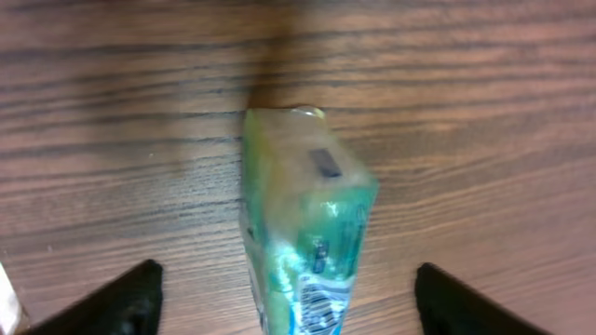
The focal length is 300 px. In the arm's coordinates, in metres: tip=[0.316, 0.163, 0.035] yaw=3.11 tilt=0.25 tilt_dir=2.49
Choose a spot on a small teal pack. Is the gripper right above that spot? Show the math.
Small teal pack: at (309, 186)
Where the gripper would land: (275, 197)
Offset right in the image ~ 0.004 m
Offset up in the image ~ 0.034 m
Image right, in the arm's axes = (cos(yaw), sin(yaw)) = (cos(3.11), sin(3.11)) = (-1.000, 0.032)
Image up, in the arm's axes = (-sin(yaw), cos(yaw)) = (-0.032, -1.000)
Move = offset right * image right + offset up * image up = 0.004 * (-1.000, 0.032) + 0.034 * (-0.032, -1.000) = (-0.005, -0.034) m
Goal = tip + move = (0.316, 0.163) + (-0.005, -0.034) = (0.311, 0.129) m
Distance to move = sqrt((-0.005)**2 + (-0.034)**2) = 0.034 m
Lined up (within 0.02 m)? 0.034 >= 0.02, so no
